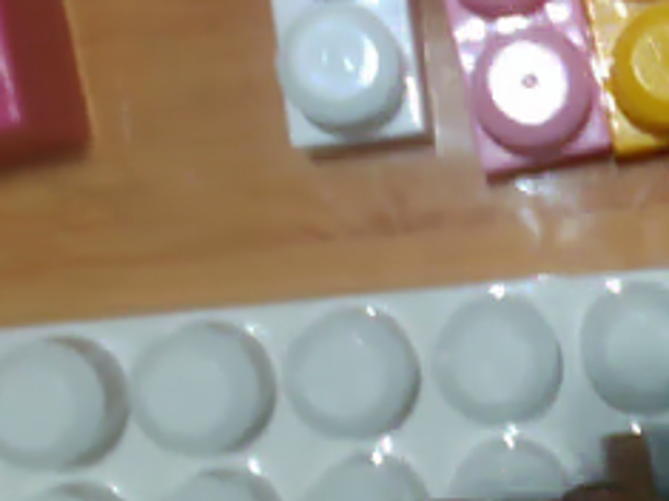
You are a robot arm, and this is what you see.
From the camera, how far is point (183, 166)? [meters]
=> 0.323 m.
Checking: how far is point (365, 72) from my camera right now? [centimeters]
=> Looks like 27.9 cm.
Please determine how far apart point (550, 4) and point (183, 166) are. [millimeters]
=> Somewhere around 98 mm.
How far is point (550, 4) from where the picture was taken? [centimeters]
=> Somewhere near 28.8 cm.
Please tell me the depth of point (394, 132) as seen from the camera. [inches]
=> Roughly 11.7 in.
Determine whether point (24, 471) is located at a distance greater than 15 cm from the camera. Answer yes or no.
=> Yes.
